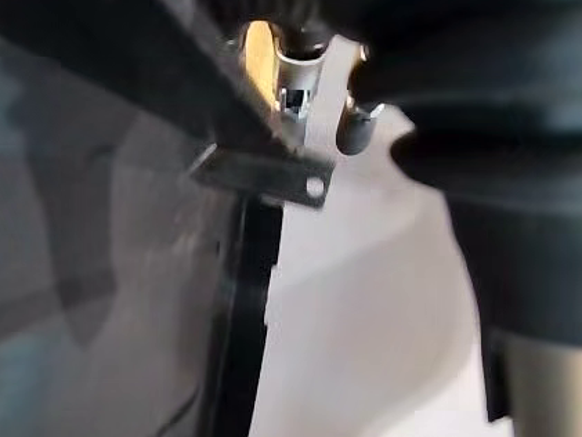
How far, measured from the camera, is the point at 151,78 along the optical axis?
3.89 inches

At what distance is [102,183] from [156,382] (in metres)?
0.094

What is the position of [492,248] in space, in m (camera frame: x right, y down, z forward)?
(0.030, 0.005, 0.065)

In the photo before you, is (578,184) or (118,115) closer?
(578,184)

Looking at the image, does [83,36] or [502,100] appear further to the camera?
[83,36]

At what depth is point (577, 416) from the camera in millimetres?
64

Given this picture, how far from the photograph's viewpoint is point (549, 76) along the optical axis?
0.049 meters

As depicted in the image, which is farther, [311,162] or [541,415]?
[311,162]

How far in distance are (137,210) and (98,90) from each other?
0.132 feet

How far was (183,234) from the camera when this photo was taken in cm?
15.8

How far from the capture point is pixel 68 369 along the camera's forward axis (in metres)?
0.112

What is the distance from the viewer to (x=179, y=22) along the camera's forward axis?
0.245ft

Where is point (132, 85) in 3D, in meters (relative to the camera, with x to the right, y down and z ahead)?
(-0.040, -0.034, 0.102)

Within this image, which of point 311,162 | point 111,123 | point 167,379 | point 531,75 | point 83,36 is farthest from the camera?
point 167,379

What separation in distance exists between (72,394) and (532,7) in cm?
13.7

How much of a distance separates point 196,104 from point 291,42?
0.032 meters

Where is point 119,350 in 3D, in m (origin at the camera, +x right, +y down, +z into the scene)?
(-0.058, 0.045, 0.135)

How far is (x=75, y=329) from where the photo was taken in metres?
0.112

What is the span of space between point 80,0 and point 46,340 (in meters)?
0.082

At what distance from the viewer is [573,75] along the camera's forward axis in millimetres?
49

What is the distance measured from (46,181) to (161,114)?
0.041 m

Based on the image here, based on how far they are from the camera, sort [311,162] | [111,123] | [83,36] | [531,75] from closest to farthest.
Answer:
[531,75] < [83,36] < [111,123] < [311,162]

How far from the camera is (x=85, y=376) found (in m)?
0.121
